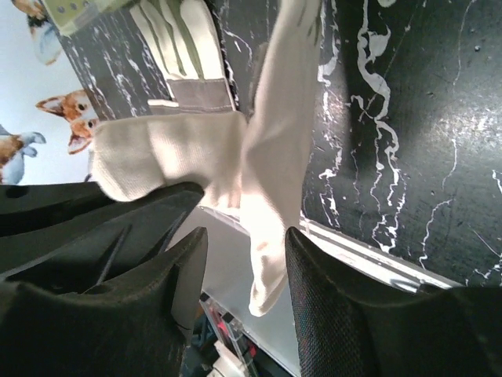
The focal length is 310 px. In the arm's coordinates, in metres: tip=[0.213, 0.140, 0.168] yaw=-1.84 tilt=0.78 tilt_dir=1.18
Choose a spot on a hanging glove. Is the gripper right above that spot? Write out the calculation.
Hanging glove: at (271, 181)
Going straight down, the gripper lands at: (267, 215)
Offset right in the image ≈ -0.005 m
Offset up in the image ≈ 0.016 m
Image right, in the arm's axes = (cos(yaw), sin(yaw)) = (cos(-1.84), sin(-1.84)) = (-0.266, -0.964)
Image up, in the arm's axes = (-sin(yaw), cos(yaw)) = (0.964, -0.266)
Move = offset right * image right + offset up * image up = -0.005 * (-0.266, -0.964) + 0.016 * (0.964, -0.266) = (0.017, 0.001) m
New position = tip + move = (0.213, 0.140) + (0.017, 0.001) = (0.230, 0.141) m
Distance to move = sqrt(0.017^2 + 0.001^2) = 0.017 m
Lined up (within 0.02 m)? 0.017 < 0.02, so yes
